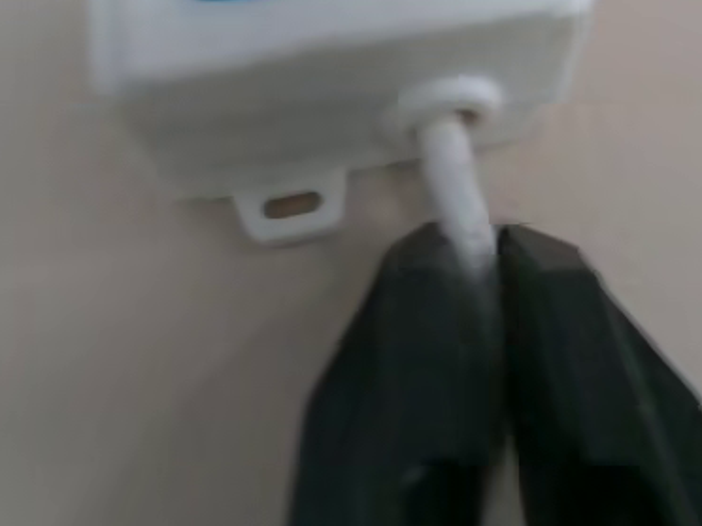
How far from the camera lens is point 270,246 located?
0.384ft

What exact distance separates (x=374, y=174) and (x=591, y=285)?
0.165 feet

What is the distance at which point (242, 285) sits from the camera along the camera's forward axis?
11.6cm

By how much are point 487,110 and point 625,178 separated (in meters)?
0.031

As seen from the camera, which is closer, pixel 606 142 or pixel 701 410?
pixel 701 410

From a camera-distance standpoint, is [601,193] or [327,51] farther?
[601,193]

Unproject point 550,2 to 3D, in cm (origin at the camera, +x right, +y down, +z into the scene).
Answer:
(2.3, -3.0, 8.3)

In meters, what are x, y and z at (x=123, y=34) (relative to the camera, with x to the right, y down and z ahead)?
(-0.027, -0.027, 0.088)

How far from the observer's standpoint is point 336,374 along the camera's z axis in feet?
0.240

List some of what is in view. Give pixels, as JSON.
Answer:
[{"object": "thin white cord", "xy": [446, 161]}]

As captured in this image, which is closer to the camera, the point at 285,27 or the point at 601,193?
the point at 285,27

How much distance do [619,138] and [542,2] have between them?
4.2 cm

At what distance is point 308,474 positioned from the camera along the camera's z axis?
2.61 inches

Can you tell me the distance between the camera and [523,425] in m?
0.076

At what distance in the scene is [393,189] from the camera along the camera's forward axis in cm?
11.8

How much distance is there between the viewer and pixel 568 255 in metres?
0.088

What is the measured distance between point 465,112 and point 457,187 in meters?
0.012

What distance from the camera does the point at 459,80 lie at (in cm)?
9.5
